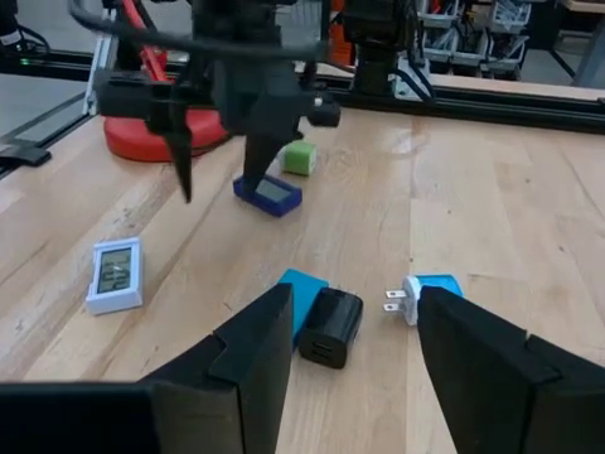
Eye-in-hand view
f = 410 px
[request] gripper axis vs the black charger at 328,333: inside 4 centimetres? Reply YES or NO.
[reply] NO
